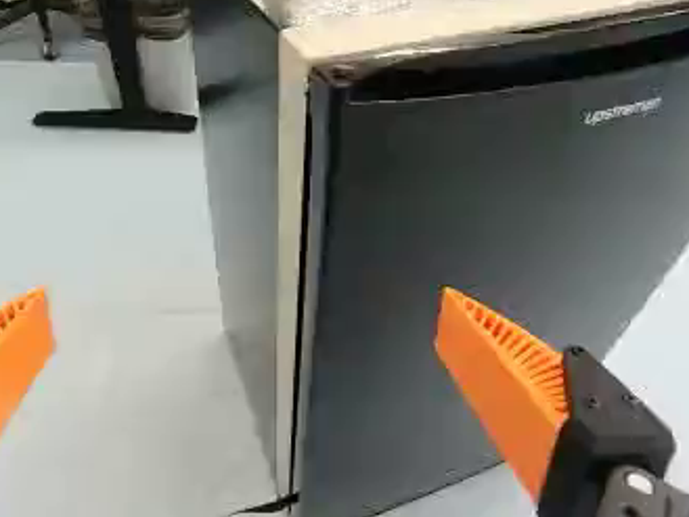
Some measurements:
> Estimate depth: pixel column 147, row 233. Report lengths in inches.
48.8 inches
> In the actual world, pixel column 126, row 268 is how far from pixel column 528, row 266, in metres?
0.947 metres
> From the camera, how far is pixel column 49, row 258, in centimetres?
115.4 centimetres
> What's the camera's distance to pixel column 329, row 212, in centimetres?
35.5 centimetres
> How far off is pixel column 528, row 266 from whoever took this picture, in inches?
20.1 inches
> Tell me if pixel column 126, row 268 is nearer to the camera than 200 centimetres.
yes
